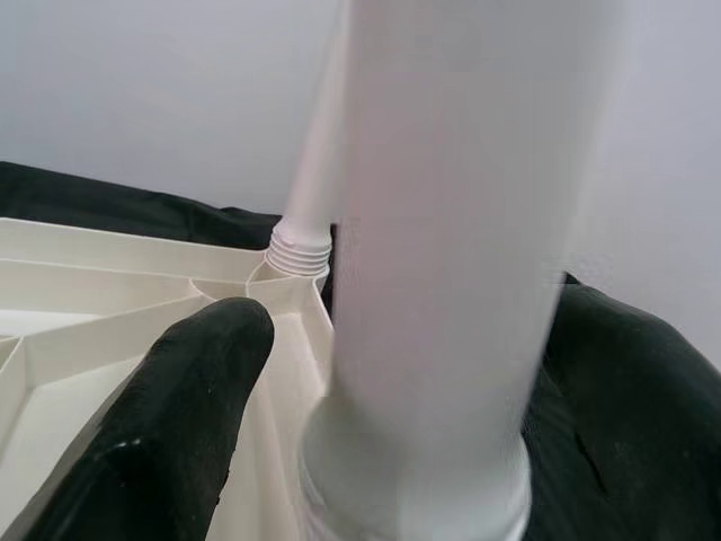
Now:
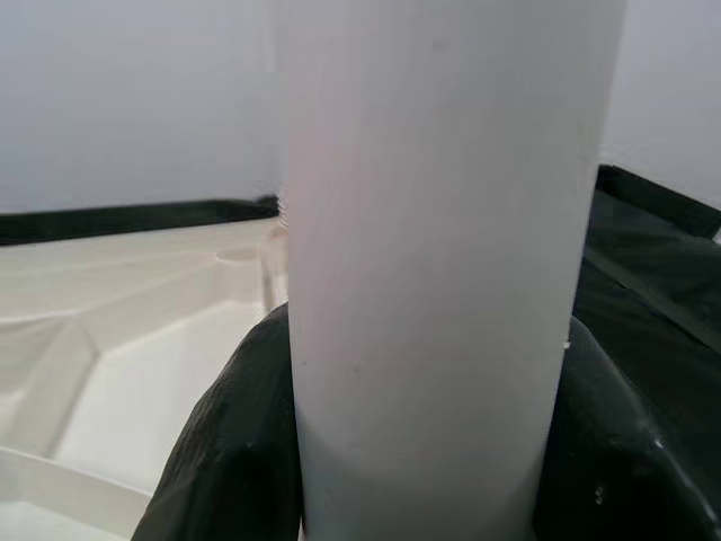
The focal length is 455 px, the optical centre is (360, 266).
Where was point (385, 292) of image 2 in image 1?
out of view
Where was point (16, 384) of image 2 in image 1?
out of view
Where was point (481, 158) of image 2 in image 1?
out of view
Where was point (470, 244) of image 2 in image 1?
out of view
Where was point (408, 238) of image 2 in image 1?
out of view
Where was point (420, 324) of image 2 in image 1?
out of view
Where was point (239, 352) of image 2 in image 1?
on the gripper
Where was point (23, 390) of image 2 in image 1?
out of view
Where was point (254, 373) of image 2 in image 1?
on the gripper
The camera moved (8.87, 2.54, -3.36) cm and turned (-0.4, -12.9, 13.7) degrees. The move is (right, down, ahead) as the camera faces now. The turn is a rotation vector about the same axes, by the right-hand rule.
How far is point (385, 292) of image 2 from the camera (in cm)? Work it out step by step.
Match in image 1: out of view, so can't triangulate
Depth: about 5.3 cm
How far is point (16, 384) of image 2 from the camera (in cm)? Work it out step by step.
Match in image 1: out of view, so can't triangulate
Depth: about 26.0 cm
